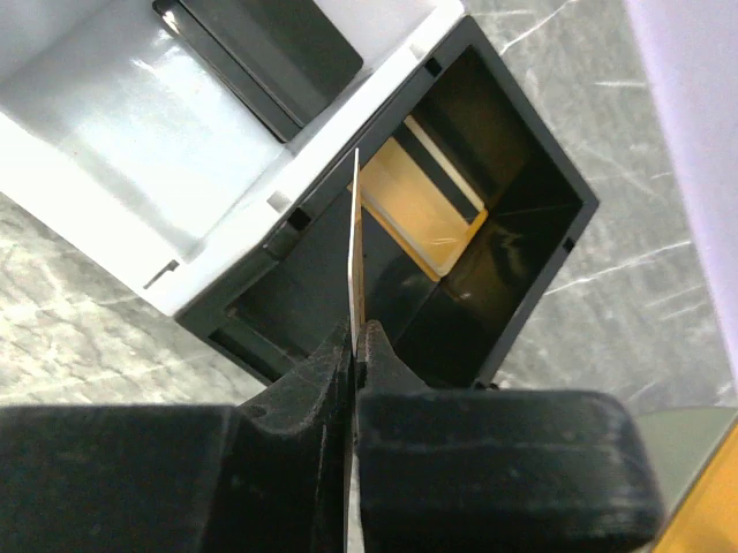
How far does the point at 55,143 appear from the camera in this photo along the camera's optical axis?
0.195 metres

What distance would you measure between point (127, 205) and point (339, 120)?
110mm

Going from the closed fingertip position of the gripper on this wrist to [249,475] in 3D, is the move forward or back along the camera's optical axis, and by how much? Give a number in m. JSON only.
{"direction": "back", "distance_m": 0.109}

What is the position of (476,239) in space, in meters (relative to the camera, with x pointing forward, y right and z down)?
(0.290, 0.063, -0.022)

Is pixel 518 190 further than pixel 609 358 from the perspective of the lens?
No

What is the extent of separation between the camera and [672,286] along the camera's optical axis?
0.406m

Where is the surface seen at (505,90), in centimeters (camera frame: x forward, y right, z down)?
(21.4, 6.1, -8.7)

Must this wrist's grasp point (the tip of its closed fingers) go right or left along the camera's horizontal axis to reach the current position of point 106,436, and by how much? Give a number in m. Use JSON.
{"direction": "left", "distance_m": 0.017}

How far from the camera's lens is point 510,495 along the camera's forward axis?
0.029 meters

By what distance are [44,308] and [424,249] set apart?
194 mm

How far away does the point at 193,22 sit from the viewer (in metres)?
0.214

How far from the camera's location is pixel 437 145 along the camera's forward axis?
0.907ft

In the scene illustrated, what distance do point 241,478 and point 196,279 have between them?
0.149m

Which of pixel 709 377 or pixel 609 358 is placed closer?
pixel 609 358

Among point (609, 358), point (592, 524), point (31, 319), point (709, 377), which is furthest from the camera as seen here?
point (709, 377)

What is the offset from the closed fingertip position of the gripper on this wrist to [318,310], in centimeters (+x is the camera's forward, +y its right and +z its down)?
(10.0, -2.9, 0.4)

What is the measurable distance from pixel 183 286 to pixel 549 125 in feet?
0.919

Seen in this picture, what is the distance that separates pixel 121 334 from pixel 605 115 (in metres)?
0.372

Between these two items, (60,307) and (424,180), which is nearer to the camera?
(60,307)

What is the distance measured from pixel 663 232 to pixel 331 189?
0.354 meters

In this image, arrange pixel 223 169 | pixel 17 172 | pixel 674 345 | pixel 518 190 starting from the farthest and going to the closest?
pixel 674 345 > pixel 518 190 > pixel 223 169 > pixel 17 172

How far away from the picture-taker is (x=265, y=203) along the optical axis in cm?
16.1

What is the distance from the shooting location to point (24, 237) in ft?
0.626

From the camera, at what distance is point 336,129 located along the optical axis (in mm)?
173

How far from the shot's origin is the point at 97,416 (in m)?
0.034

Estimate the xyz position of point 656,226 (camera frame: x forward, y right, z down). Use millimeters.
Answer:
(394, 245, -41)

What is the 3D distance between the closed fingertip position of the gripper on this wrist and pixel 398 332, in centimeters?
12.6
